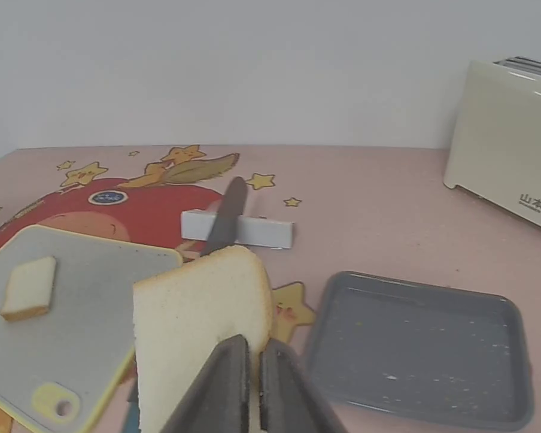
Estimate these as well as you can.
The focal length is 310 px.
Does the gap between the lens and the spot at pixel x=301, y=279 exceed 10 centimeters? True or false? True
Now determine: the spot at pixel x=531, y=87 or the spot at pixel x=419, y=424, which is farther from the camera? The spot at pixel x=531, y=87
Estimate the true distance between the spot at pixel x=419, y=424 and the spot at pixel x=301, y=279. A rough figure will do. 14 centimeters
